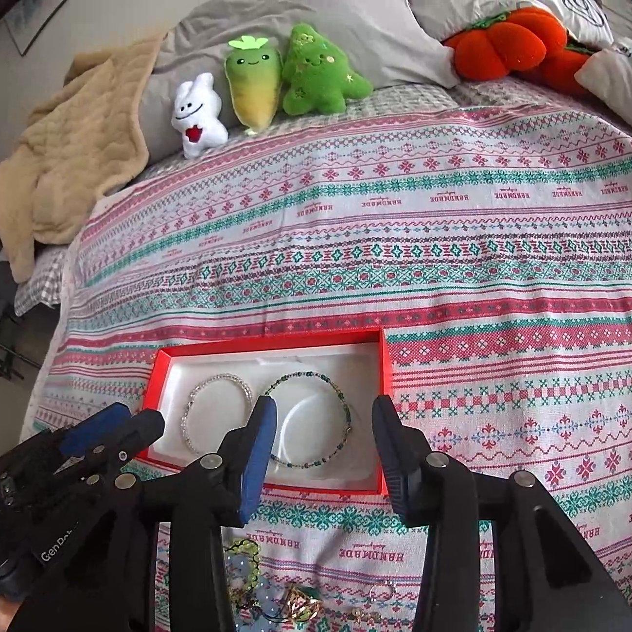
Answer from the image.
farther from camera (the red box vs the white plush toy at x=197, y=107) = The white plush toy
